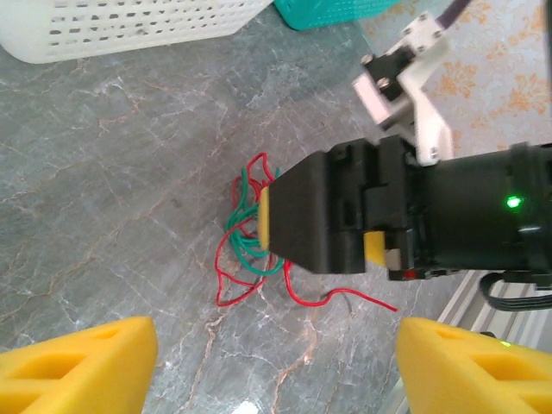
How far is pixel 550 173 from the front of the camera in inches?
5.24

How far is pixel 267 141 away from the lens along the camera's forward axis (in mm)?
313

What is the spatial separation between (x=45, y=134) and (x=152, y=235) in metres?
0.095

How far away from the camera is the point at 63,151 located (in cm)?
22.2

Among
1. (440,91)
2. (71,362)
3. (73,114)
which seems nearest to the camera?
(71,362)

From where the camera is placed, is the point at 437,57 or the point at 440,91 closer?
the point at 437,57

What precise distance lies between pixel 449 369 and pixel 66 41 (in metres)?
0.253

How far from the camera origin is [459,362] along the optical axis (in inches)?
2.62

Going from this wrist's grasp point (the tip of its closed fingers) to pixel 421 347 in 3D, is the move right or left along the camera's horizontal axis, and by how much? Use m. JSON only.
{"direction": "right", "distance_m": 0.034}

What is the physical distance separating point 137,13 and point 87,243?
147mm

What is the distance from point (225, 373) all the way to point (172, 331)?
0.046 meters

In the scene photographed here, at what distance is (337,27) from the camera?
0.435 metres

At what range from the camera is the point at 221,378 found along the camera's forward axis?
22.5 centimetres

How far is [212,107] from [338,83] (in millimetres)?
175

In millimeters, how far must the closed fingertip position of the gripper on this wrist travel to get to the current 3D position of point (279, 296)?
176

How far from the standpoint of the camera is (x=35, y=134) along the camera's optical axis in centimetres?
21.6

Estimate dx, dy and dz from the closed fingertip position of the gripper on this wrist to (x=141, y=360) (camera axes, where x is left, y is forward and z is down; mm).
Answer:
(34, -7, 4)

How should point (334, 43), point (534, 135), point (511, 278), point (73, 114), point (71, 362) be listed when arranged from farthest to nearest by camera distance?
1. point (534, 135)
2. point (334, 43)
3. point (73, 114)
4. point (511, 278)
5. point (71, 362)

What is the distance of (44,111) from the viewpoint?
22.4 cm

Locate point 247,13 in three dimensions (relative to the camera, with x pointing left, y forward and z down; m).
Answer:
(0.021, 0.283, -0.163)

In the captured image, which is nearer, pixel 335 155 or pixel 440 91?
pixel 335 155

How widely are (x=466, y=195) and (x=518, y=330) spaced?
37.9 centimetres

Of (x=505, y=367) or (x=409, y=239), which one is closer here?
(x=505, y=367)

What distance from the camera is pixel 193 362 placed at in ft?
0.720

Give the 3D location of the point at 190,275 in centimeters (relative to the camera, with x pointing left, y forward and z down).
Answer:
(5.7, 23.7, 4.7)

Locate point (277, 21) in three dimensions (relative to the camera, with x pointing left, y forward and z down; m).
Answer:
(-0.006, 0.377, -0.208)

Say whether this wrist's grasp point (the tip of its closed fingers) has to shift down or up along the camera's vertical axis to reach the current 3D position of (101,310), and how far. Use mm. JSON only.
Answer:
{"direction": "down", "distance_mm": 27}
